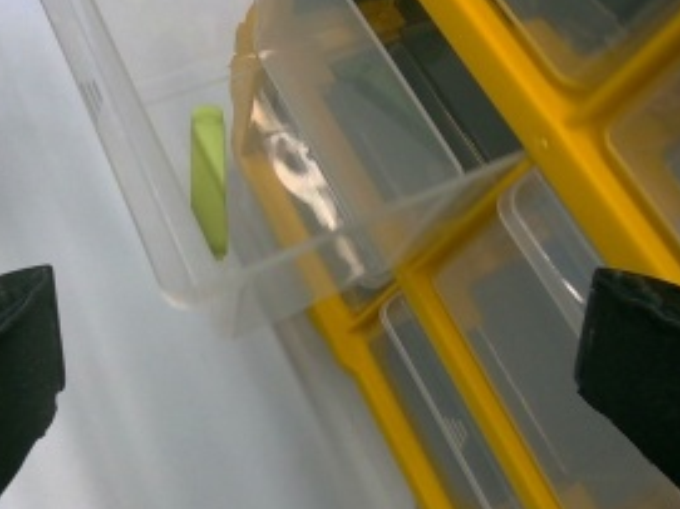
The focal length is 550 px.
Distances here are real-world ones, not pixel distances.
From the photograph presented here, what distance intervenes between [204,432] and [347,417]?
3.14 inches

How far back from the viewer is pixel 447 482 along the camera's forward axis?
0.271 m

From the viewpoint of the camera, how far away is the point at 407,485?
30.4cm

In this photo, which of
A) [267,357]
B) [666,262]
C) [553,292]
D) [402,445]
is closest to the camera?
[666,262]

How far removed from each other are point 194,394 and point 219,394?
0.014 metres

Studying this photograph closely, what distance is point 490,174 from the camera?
144 millimetres

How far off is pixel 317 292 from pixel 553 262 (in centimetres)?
7.3

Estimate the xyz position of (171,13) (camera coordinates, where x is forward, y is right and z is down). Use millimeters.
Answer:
(198, -63, -91)

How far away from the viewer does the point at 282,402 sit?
0.303m

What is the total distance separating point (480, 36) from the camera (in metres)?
0.141

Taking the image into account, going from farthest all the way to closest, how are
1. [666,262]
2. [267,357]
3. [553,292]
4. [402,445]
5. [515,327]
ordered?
[267,357], [402,445], [515,327], [553,292], [666,262]

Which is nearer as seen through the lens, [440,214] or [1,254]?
[440,214]

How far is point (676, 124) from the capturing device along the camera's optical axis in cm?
12.0

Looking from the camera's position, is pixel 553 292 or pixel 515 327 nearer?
pixel 553 292

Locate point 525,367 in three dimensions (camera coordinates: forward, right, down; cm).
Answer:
(18.6, 5.9, 3.7)

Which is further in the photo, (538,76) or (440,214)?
(440,214)

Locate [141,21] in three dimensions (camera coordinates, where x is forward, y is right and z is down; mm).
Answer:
(193, -73, -86)

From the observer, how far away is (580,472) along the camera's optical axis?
0.182 metres

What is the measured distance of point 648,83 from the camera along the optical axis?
0.386 ft

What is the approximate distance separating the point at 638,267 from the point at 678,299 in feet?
0.157

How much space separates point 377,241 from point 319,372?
17.4 centimetres

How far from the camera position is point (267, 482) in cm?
28.6

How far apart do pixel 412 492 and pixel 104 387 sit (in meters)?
0.173
